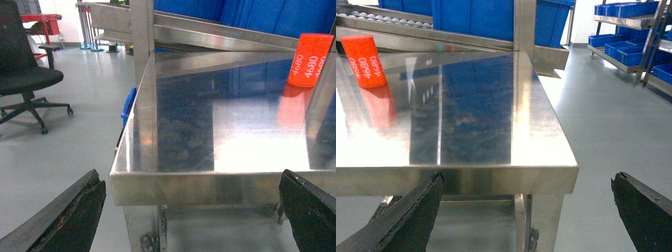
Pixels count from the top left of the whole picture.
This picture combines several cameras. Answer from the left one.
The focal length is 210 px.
[request] What is the true length of the capacitor located at (310, 60), not its size in pixels?
A) 93mm
B) 196mm
[reply] A
